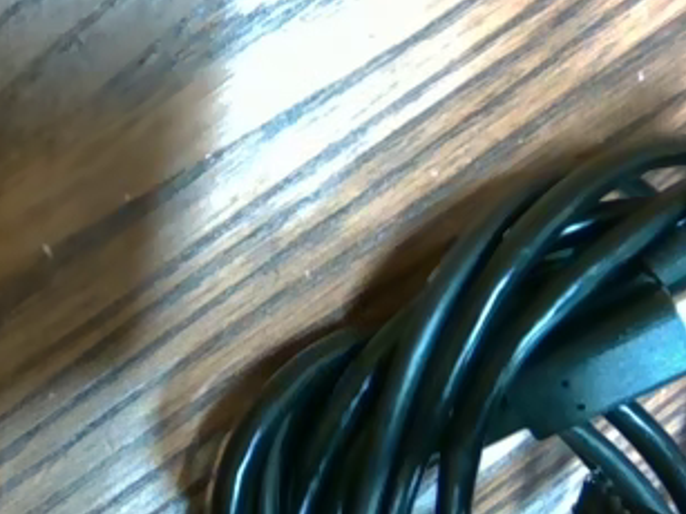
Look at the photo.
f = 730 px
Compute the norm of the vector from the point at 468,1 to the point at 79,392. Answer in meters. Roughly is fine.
0.08 m

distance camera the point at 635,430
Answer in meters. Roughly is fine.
0.12 m

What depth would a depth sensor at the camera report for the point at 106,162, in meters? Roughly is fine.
0.09 m

